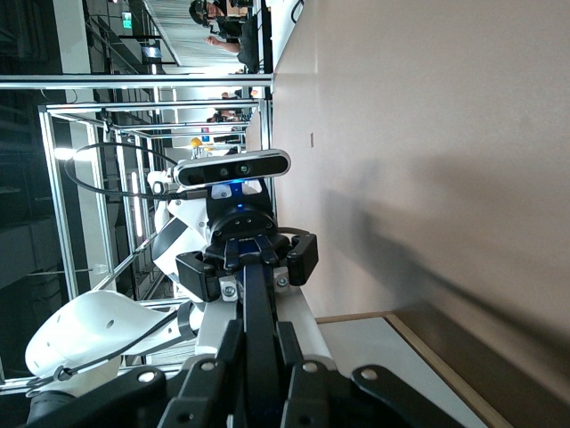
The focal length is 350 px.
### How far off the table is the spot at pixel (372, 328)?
~3.1 cm

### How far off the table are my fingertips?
~15.2 cm

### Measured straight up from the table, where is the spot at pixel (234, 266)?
~16.6 cm

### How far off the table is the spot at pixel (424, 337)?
~0.0 cm

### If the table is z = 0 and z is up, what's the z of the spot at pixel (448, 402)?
~1.7 cm

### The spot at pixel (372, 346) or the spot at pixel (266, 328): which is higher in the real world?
the spot at pixel (266, 328)

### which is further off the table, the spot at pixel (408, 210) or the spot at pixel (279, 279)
the spot at pixel (279, 279)

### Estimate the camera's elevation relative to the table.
~15.9 cm

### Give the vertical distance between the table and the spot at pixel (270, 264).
~14.2 cm

